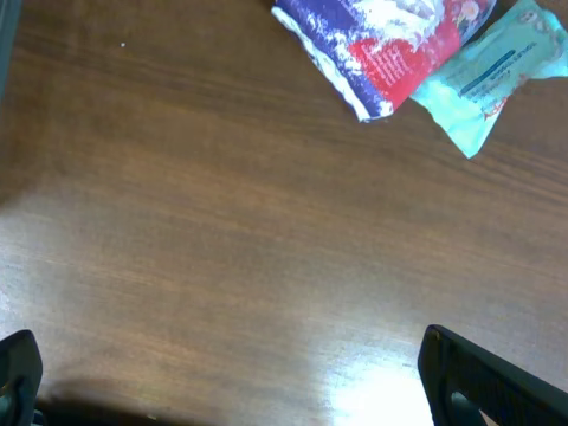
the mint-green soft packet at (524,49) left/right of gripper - Right.
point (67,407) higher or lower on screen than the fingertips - Lower.
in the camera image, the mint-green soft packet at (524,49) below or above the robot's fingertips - Above.
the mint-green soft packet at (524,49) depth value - 30.4 centimetres.
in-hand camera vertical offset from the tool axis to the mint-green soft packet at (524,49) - 5.7 centimetres up.
